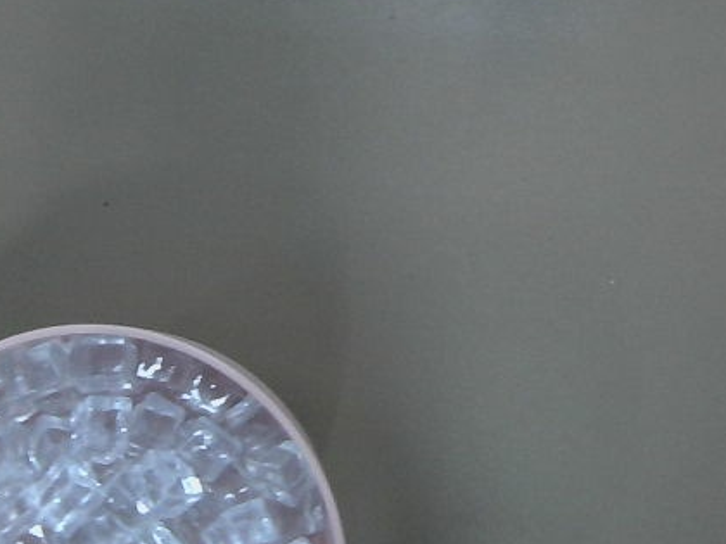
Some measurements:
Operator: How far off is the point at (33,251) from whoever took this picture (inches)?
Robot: 16.3 in
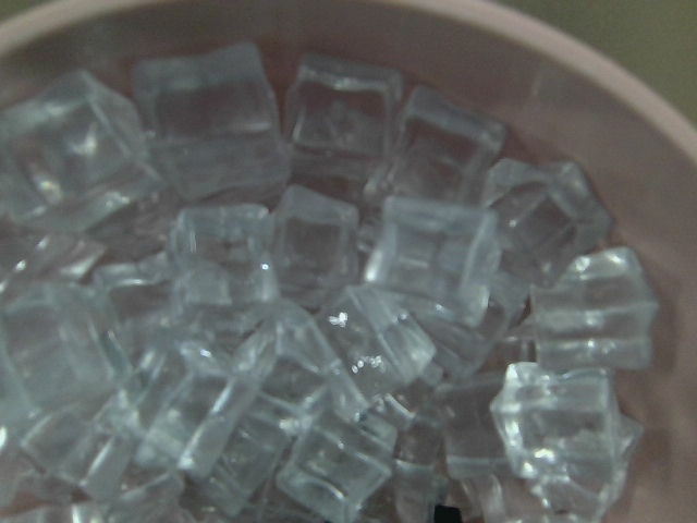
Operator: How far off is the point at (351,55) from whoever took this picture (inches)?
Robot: 3.9 in
